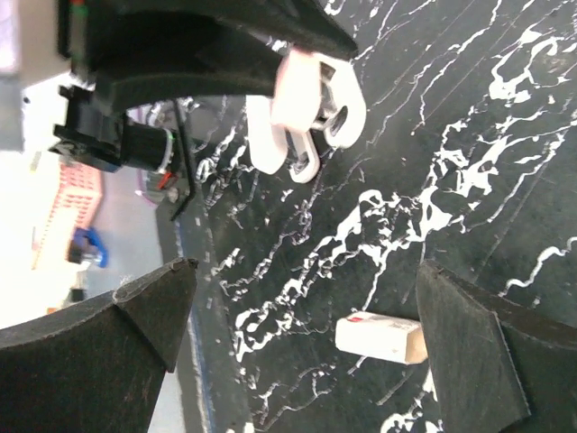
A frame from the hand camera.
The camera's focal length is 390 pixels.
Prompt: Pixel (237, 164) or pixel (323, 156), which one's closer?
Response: Pixel (323, 156)

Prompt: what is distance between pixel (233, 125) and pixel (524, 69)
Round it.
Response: Approximately 31cm

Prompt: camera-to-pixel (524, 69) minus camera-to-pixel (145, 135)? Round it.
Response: Approximately -33cm

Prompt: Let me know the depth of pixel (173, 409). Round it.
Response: Approximately 47cm

